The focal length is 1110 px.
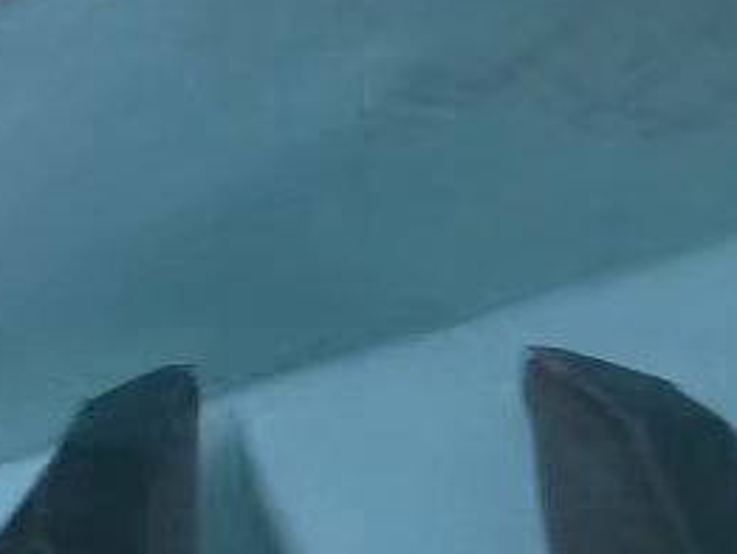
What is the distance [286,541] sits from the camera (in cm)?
9.9

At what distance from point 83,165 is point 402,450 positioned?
0.131 ft

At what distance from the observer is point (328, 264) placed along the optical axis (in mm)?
108

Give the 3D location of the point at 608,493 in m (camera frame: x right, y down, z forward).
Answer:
(0.017, 0.015, 0.079)

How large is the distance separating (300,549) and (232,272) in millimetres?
27

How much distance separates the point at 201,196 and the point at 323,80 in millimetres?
16

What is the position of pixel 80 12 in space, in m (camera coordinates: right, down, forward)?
(-0.025, -0.023, 0.095)

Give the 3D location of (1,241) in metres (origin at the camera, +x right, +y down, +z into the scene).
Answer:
(-0.034, -0.003, 0.100)

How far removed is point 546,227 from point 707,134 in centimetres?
1.8

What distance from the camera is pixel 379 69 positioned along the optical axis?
0.335 feet

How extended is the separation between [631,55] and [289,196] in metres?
0.035

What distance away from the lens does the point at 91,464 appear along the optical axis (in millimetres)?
78

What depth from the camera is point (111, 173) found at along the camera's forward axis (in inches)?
3.95

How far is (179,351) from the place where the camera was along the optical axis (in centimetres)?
10.7

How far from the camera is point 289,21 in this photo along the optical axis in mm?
98

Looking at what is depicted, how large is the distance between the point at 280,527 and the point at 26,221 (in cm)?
3.7

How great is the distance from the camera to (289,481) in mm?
103

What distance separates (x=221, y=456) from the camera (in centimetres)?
10.5
